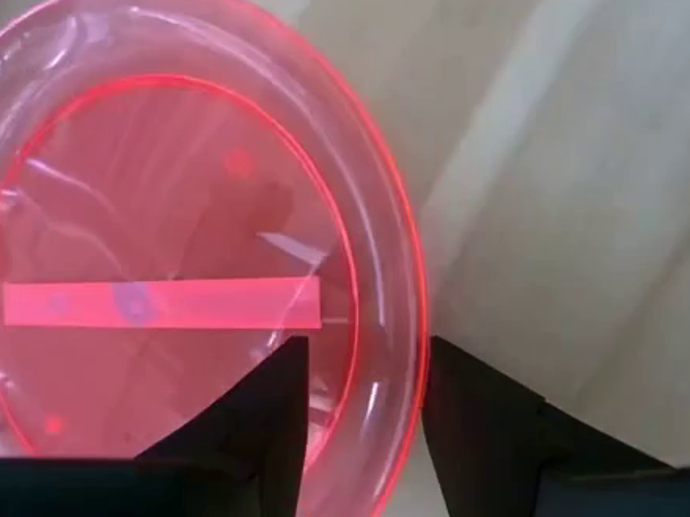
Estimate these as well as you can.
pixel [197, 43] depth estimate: 4.9 in
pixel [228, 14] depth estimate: 4.8 in
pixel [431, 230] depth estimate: 4.3 in
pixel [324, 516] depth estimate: 4.6 in
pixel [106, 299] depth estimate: 5.2 in
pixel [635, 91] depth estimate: 3.9 in
